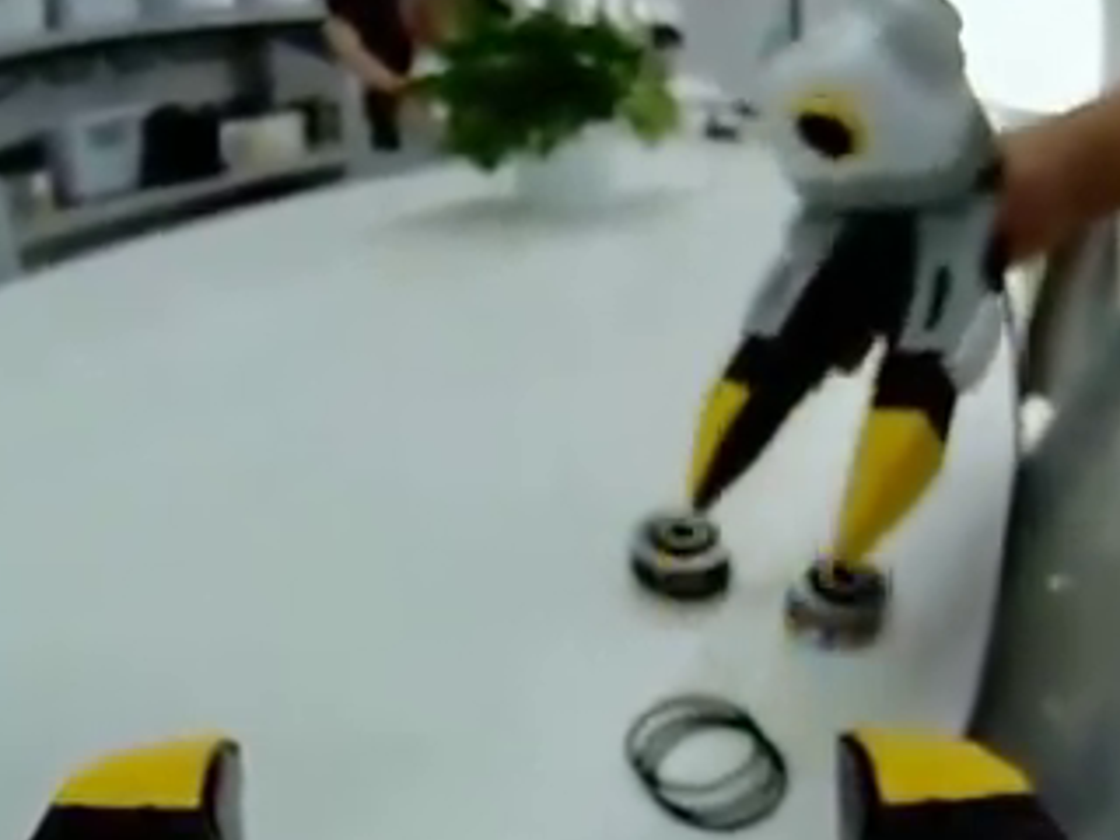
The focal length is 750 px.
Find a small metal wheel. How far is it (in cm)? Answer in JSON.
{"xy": [680, 561], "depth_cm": 27.9}
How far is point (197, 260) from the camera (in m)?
0.875
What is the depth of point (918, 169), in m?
0.215
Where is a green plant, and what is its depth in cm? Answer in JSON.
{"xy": [533, 78], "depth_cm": 86.7}
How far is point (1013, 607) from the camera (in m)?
0.283
